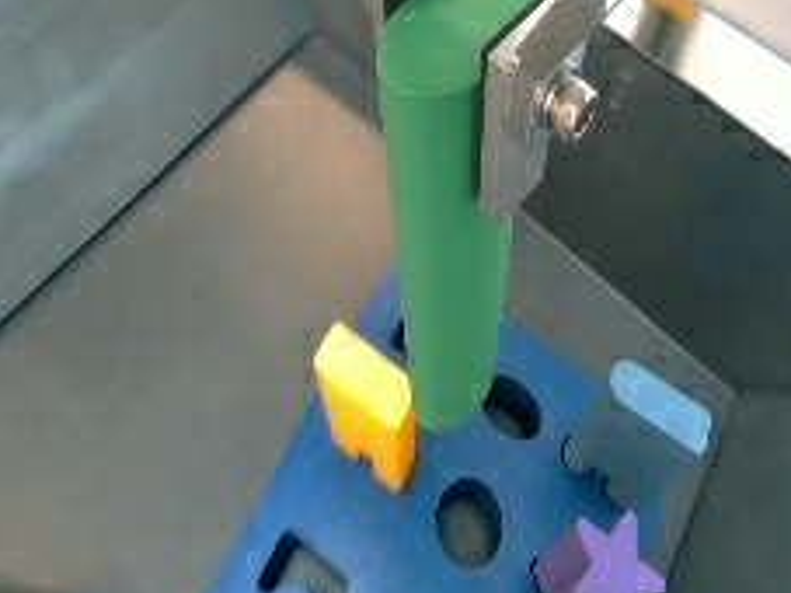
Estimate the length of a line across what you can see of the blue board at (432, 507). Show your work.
Real size ≈ 23.3 cm
Endpoints: (256, 507), (611, 507)
Apparent size = 611 − 256 = 355 px
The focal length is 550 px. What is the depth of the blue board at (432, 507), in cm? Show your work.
Distance from the camera = focal length × real size ÷ apparent size = 550 × 23.3 ÷ 355 = 36.1 cm
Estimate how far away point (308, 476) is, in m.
0.359
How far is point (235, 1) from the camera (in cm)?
54.7
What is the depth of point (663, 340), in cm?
46.7
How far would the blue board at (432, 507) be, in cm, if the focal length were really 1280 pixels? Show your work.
Distance from the camera = focal length × real size ÷ apparent size = 1280 × 23.3 ÷ 355 = 84.0 cm
